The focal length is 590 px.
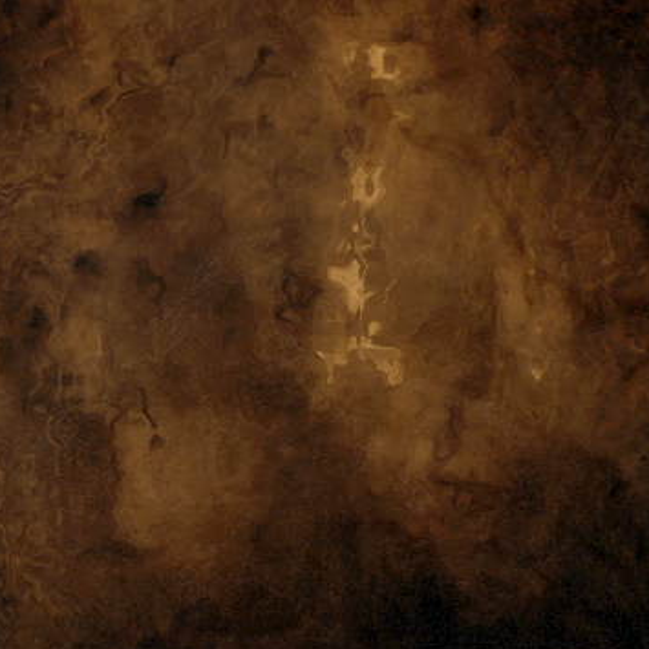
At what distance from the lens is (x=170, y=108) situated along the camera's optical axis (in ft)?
16.6

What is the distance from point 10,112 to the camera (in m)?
4.27

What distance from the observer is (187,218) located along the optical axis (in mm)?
5462

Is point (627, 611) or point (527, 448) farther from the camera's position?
point (527, 448)

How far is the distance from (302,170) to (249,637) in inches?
149

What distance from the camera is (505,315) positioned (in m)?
3.78

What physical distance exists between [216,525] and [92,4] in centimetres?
362

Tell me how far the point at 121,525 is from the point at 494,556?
7.12ft

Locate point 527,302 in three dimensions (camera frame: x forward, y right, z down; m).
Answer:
(3.45, 1.24, -0.13)

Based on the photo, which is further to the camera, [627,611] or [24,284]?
[24,284]

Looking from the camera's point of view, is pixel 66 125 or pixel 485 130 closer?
pixel 485 130

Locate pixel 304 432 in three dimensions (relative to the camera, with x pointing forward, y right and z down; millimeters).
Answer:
(3637, -114, 672)

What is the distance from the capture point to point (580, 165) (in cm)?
293

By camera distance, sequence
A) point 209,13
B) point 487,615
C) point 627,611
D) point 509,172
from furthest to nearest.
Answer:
point 209,13 > point 509,172 > point 487,615 > point 627,611

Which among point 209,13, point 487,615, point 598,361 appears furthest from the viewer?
point 209,13

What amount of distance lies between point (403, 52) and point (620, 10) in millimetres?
1301

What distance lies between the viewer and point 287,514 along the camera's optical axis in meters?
3.25

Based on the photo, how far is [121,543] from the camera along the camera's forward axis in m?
3.44

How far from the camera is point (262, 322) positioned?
447 centimetres

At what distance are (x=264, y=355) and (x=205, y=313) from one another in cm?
81

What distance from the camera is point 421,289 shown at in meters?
4.37

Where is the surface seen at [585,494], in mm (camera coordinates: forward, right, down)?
(2822, 1316, 855)

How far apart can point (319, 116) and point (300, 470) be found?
116 inches
